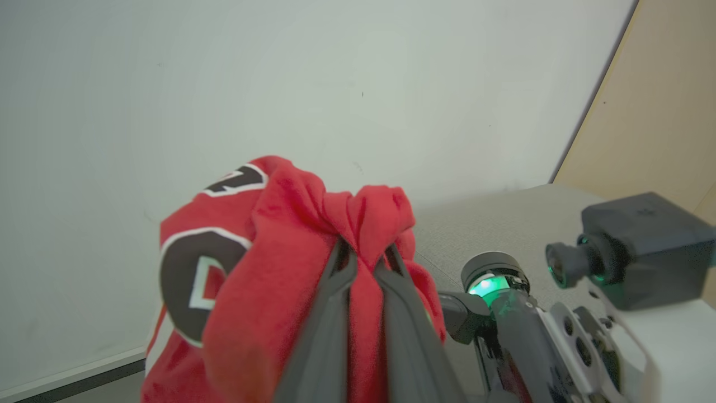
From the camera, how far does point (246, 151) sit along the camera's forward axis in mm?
504

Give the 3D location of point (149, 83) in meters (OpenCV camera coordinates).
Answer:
(-0.300, -0.186, 0.377)

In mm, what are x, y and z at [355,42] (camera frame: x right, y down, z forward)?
(-6, -338, 533)

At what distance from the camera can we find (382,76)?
603 mm

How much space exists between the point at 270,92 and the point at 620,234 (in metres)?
0.513

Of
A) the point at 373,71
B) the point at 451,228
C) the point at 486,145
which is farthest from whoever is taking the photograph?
the point at 486,145

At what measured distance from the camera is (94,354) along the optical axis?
496 mm

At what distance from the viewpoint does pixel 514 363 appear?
0.144 meters

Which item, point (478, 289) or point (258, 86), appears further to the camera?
point (258, 86)

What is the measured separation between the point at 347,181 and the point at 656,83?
3.855 ft

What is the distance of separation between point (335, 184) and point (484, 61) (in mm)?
560

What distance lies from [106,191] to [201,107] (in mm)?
194

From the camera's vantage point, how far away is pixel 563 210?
0.817m

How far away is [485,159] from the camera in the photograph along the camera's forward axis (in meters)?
1.011

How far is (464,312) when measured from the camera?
0.607ft

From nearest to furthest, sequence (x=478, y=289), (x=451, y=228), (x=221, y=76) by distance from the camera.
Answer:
(x=478, y=289)
(x=221, y=76)
(x=451, y=228)

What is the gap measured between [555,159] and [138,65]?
1746 millimetres

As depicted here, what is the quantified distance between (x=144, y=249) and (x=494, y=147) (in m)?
1.080

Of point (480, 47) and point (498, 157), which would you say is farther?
point (498, 157)

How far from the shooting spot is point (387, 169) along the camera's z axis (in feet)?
2.449

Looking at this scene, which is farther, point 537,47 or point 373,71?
point 537,47

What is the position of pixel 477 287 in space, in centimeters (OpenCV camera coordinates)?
(9.4, 5.9, 21.6)

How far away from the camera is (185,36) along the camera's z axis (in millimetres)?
378
